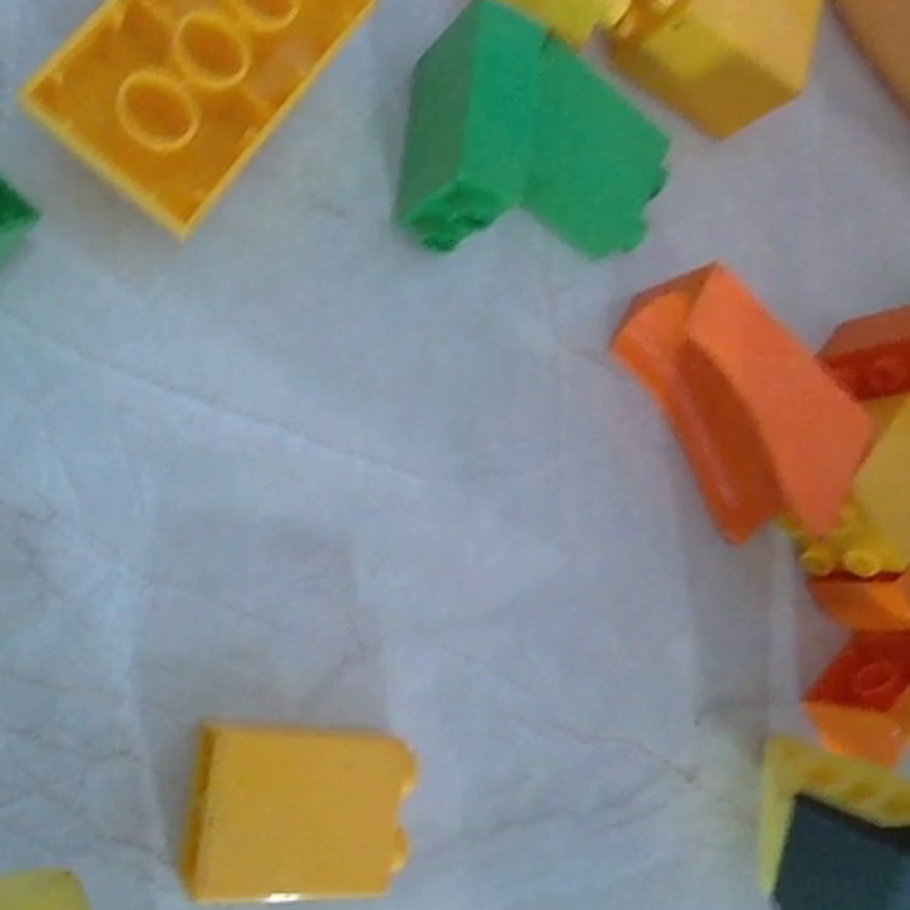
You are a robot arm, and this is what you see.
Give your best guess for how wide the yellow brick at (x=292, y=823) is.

approximately 3.9 cm

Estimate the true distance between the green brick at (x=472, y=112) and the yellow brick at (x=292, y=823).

approximately 14.1 cm

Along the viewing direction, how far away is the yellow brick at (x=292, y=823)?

approximately 17.6 cm

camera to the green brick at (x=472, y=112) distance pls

approximately 17.9 cm

